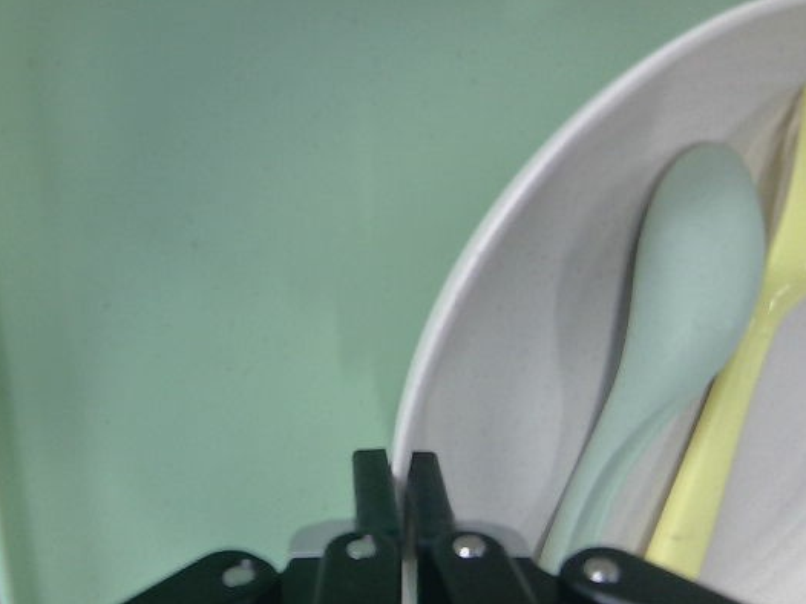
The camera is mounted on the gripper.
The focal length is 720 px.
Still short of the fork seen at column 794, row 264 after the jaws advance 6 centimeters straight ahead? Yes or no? No
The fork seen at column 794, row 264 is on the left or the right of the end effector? Right
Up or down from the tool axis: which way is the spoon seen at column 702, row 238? Up
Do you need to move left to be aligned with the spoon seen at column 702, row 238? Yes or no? No
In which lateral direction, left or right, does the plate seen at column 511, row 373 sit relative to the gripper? Right
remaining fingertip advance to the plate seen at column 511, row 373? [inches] 0.8 inches
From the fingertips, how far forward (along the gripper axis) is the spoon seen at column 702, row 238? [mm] 22 millimeters
